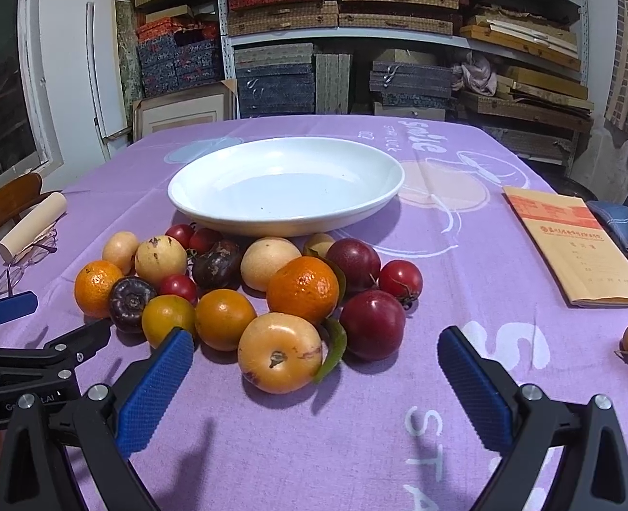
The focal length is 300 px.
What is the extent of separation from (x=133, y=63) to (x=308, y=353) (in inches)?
77.13

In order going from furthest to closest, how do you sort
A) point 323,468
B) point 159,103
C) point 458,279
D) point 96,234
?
point 159,103 > point 96,234 > point 458,279 > point 323,468

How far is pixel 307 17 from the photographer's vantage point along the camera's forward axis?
1038mm

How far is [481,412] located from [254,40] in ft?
5.169

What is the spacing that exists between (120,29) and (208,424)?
195.6 centimetres

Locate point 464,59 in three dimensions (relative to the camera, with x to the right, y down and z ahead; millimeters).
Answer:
(766, -984, 1116)

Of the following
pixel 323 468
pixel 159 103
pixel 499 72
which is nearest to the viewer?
pixel 323 468

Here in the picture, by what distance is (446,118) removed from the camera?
50.01 inches

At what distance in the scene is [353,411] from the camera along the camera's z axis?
14.6 centimetres

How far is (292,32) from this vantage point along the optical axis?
43.49 inches

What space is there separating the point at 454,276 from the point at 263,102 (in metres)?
1.435

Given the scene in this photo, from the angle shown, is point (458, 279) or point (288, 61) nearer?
point (458, 279)

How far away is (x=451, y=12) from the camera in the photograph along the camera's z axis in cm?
93.3

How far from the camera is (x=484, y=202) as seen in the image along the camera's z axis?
323 mm

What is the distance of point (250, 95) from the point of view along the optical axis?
1342mm

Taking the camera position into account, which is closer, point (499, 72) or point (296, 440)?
point (296, 440)

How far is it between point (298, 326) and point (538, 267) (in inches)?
9.33

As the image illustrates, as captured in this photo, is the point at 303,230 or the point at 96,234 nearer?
the point at 303,230

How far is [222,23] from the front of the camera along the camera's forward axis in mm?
1090

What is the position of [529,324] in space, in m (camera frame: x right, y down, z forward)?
(0.164, 0.054, 0.178)

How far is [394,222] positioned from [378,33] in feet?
4.140

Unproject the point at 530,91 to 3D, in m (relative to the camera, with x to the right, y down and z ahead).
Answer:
(1.022, -0.760, 0.952)

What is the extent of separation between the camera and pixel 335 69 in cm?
123.1
